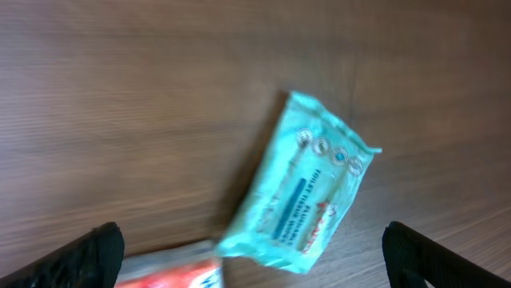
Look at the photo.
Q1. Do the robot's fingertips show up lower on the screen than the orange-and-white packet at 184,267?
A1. no

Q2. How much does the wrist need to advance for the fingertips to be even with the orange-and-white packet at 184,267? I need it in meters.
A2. 0.040 m

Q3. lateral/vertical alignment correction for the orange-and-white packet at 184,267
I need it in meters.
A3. left by 0.044 m, down by 0.068 m

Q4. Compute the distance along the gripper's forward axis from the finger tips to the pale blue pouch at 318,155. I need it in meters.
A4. 0.093 m

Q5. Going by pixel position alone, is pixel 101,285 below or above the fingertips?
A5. below

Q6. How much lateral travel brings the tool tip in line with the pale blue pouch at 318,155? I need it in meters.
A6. right by 0.045 m

